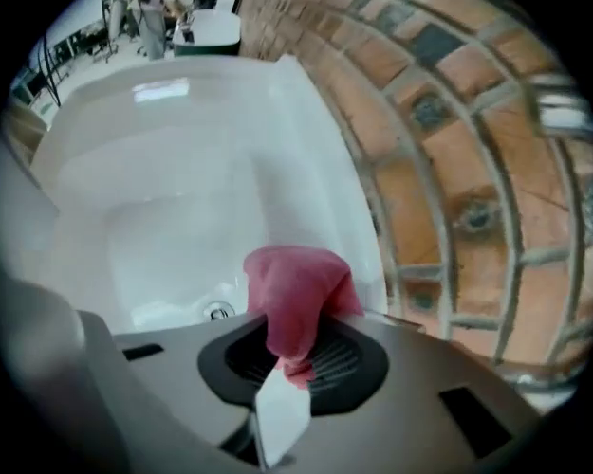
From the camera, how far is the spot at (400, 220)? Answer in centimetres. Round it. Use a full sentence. The spot at (400, 220) sits 13 centimetres from the camera.
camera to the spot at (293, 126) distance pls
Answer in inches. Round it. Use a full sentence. The range from the camera to the spot at (293, 126) is 7 inches.
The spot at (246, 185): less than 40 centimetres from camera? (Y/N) Y
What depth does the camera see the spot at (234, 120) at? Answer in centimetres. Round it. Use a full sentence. Looking through the camera, the spot at (234, 120) is about 17 centimetres away.
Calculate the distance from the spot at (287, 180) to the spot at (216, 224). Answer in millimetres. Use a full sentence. The actual distance between the spot at (287, 180) and the spot at (216, 224) is close to 103 millimetres.
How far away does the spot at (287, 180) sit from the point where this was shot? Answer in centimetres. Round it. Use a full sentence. The camera is separated from the spot at (287, 180) by 18 centimetres.
